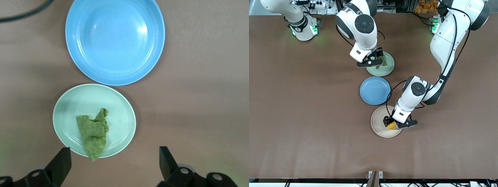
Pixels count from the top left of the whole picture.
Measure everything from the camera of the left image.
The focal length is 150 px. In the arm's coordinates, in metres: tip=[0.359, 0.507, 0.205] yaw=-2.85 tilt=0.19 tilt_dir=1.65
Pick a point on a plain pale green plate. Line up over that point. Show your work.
Plain pale green plate: pixel (120, 117)
Where the gripper would land: (122, 96)
Offset right in the image ≈ -0.009 m
Offset up in the image ≈ -0.061 m
Image right, in the arm's axes = (cos(yaw), sin(yaw)) = (cos(-2.85), sin(-2.85)) = (-0.958, -0.287)
Image up, in the arm's axes = (-sin(yaw), cos(yaw)) = (0.287, -0.958)
Move = offset right × image right + offset up × image up = -0.009 × (-0.958, -0.287) + (-0.061) × (0.287, -0.958) = (-0.009, 0.061) m
Goal = tip + move = (0.359, 0.507) + (-0.009, 0.061) = (0.350, 0.568) m
Distance to move = √((-0.009)² + 0.061²) = 0.062 m
Lined up already (within 0.02 m)? 0.062 ≥ 0.02, so no
